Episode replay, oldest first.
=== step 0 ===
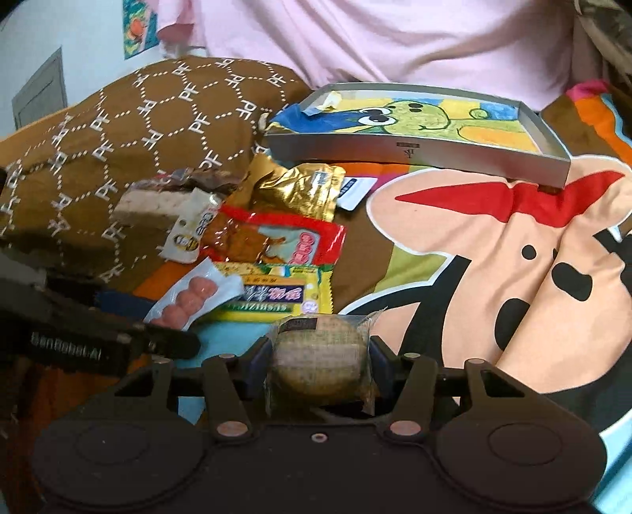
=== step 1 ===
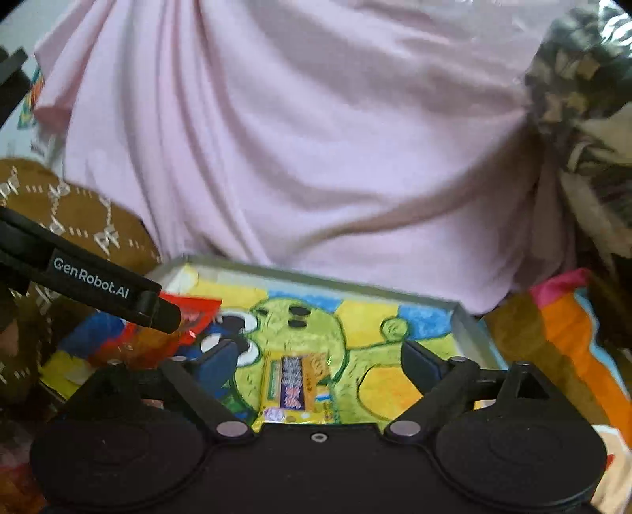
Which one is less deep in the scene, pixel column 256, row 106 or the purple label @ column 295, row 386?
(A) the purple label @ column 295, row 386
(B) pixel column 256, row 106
(A)
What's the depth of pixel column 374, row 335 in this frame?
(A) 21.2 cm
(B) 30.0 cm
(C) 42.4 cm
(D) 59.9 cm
(B)
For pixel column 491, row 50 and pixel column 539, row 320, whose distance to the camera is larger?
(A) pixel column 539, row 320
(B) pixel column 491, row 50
(B)
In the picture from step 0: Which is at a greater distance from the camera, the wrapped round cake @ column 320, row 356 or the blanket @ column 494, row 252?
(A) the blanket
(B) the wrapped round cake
(A)
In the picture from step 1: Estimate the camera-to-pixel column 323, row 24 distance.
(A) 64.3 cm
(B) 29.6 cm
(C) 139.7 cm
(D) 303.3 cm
(B)
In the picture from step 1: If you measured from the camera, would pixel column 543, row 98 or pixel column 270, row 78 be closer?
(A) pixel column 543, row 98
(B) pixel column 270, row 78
(A)
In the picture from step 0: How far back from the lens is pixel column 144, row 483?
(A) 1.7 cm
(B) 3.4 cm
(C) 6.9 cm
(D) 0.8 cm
(B)
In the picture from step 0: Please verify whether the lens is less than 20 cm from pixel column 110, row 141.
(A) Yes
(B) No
(B)
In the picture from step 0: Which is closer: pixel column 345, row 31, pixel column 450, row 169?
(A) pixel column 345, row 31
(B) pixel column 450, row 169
(B)
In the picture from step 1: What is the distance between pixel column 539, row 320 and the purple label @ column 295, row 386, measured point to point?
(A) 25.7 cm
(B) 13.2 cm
(A)
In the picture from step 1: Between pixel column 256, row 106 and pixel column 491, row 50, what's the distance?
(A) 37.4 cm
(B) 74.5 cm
(A)
